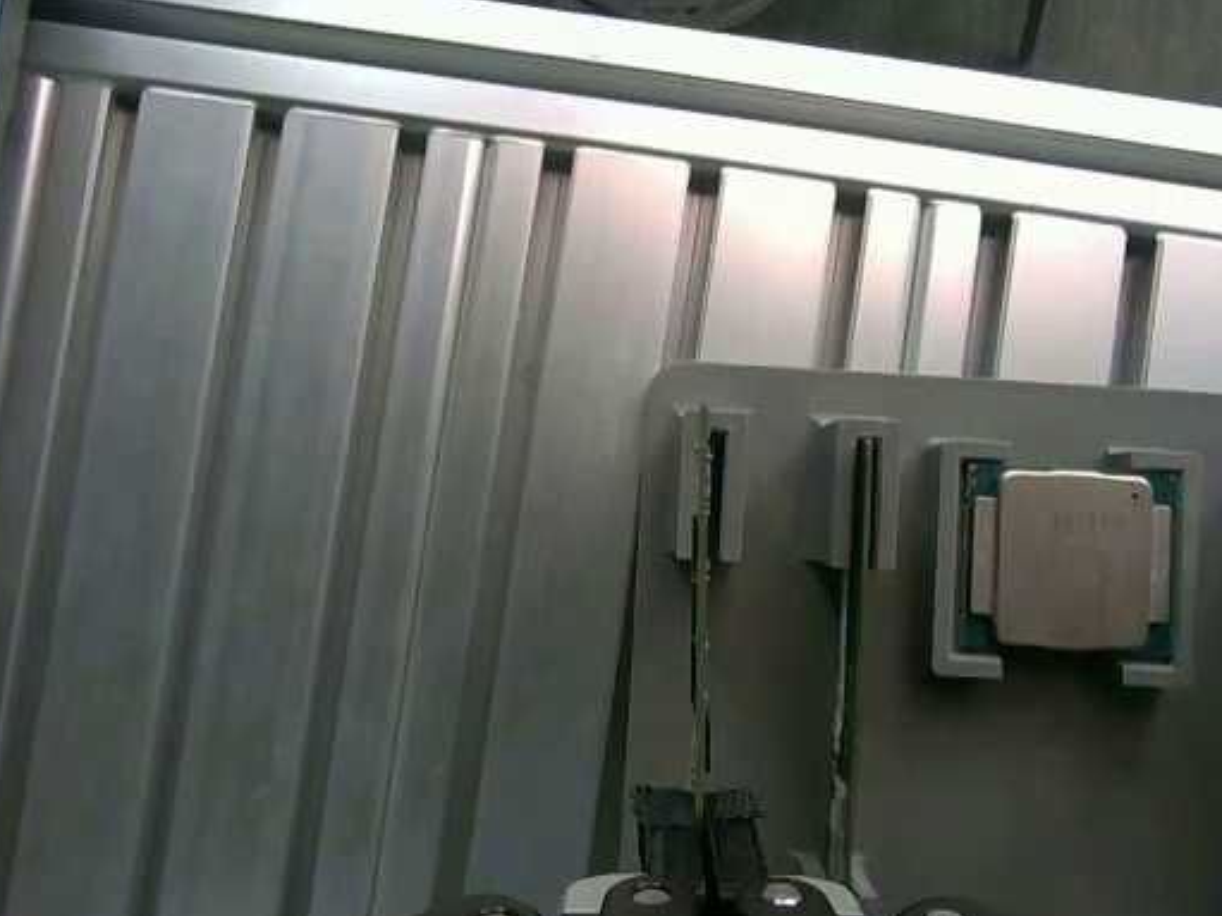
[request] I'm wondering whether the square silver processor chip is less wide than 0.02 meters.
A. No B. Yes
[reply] A
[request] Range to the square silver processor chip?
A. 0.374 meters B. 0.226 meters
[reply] B
